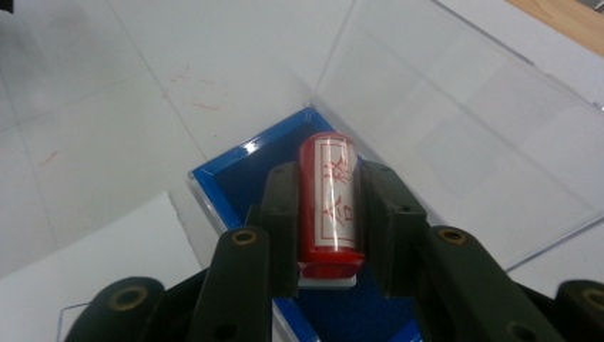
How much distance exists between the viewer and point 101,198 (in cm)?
18.0

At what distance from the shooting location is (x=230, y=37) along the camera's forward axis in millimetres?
249

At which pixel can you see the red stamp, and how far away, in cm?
[328, 204], 8.8 cm

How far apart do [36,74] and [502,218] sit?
1.082 ft

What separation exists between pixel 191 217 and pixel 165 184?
0.092 feet

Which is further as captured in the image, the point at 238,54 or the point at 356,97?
the point at 238,54

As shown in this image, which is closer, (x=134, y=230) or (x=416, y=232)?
(x=416, y=232)

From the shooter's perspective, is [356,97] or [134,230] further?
[356,97]

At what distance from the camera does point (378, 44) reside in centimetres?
19.3

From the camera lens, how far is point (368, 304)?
140 mm

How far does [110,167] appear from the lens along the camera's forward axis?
0.19m

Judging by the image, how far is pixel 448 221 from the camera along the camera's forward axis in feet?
0.58

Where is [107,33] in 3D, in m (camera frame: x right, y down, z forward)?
(-0.158, -0.112, 0.250)

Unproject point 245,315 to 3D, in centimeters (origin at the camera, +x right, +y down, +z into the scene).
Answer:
(-0.9, 2.3, 4.9)

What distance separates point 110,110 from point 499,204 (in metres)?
0.26

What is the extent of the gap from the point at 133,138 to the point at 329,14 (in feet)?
0.61

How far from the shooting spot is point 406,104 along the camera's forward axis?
216 millimetres

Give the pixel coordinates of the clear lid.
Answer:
(456, 121)

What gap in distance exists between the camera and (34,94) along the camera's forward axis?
218 mm
